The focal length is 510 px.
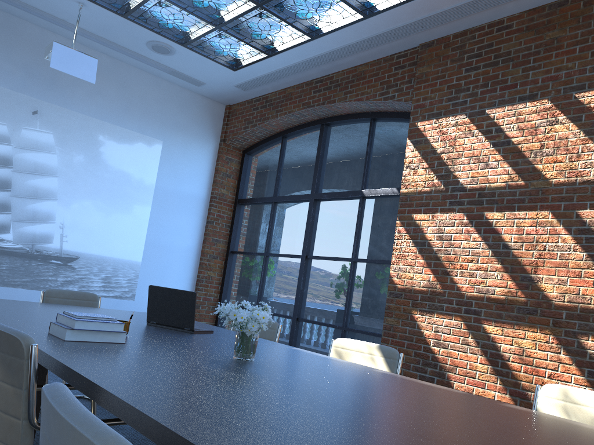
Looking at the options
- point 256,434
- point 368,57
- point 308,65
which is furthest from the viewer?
point 308,65

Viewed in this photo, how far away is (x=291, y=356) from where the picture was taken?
119 inches

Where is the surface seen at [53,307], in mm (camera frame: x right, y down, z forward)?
(-1817, 486, 3837)

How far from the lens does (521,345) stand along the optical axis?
414 centimetres

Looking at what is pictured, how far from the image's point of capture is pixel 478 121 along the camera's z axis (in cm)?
479

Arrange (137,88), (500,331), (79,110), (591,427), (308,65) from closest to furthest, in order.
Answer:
1. (591,427)
2. (500,331)
3. (308,65)
4. (79,110)
5. (137,88)

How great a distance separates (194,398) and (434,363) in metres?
3.53

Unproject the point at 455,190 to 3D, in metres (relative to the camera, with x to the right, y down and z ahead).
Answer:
(1.49, -0.49, 4.84)

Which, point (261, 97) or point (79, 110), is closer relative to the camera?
point (79, 110)

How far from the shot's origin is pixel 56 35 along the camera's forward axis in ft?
21.5

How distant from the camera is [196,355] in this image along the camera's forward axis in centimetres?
249

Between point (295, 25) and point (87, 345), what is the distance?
435 centimetres

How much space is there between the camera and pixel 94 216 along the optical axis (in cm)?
692

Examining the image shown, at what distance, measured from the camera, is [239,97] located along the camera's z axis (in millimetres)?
7817

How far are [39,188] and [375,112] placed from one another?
14.1ft

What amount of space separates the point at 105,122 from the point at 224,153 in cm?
188

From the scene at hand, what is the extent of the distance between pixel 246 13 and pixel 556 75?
308 cm

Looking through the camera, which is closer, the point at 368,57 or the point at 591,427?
the point at 591,427

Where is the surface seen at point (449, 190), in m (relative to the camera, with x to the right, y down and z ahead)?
(1.45, -0.50, 4.89)

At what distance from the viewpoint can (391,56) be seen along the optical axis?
228 inches

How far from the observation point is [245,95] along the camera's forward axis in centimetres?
771

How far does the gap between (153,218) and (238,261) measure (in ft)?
4.77
